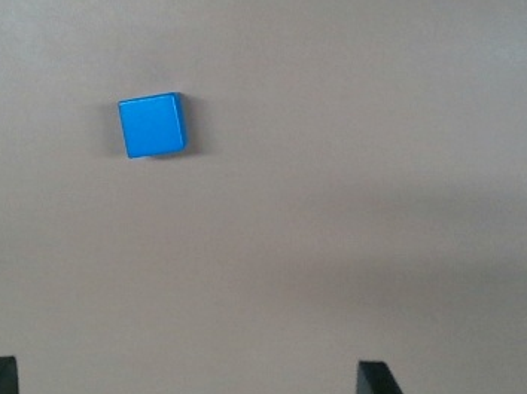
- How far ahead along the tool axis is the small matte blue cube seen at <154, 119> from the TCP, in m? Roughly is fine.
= 0.34
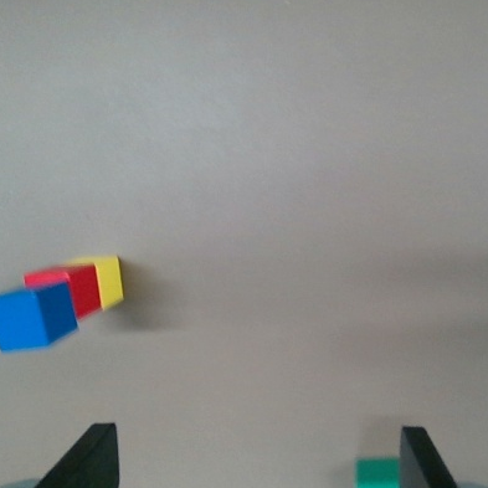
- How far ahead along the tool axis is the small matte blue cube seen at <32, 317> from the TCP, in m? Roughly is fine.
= 0.25
